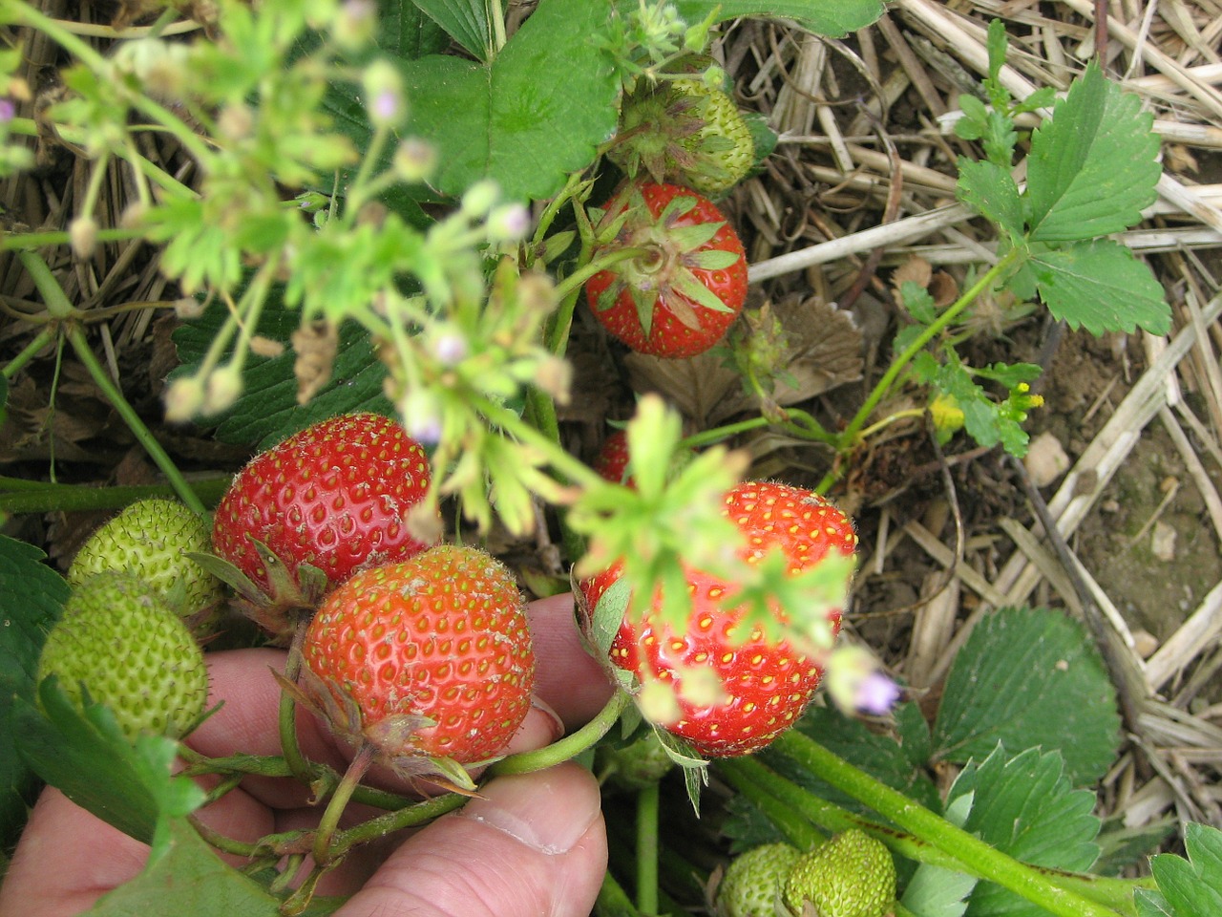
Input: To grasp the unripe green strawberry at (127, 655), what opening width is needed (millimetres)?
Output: It's about 22 mm across.
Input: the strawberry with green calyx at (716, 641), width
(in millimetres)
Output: 39 mm
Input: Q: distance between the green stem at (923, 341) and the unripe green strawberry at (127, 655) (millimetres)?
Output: approx 138 mm
